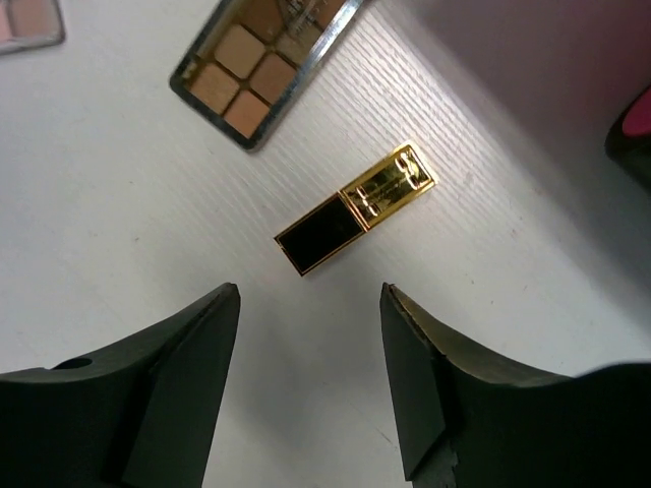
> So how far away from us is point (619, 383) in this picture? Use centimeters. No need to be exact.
Estimated at 4 cm.
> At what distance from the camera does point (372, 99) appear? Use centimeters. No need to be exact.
Approximately 19 cm.
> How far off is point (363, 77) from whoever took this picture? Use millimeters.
I'd say 184 mm.
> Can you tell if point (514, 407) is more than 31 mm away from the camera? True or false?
True
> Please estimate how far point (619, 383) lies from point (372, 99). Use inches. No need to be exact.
Just about 7 in.
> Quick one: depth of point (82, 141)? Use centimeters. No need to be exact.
Depth: 20 cm.
